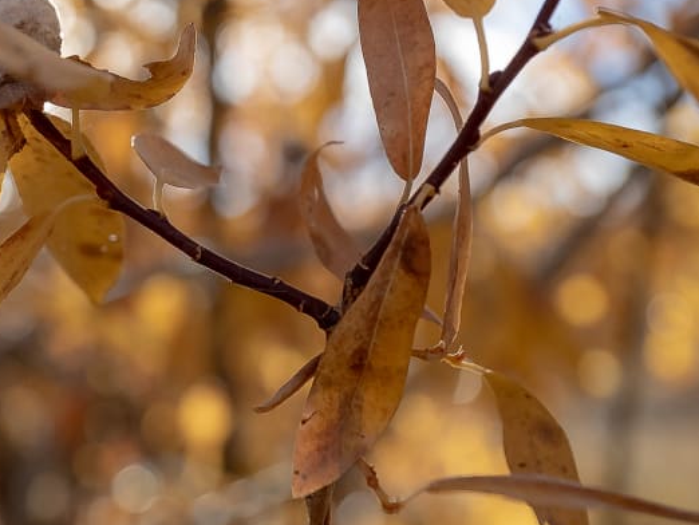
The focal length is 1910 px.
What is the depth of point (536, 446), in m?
0.226
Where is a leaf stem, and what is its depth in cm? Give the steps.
Pixel: (178, 236)
Opposite edges: (24, 114), (332, 326)
Size in the image = sqrt((332 - 24)**2 + (326 - 114)**2) = 374 px
Physical size ~ 4.2 cm
Distance from the camera = focal length * physical size / size in the image = 1910 * 4.2 / 374 = 21.4 cm
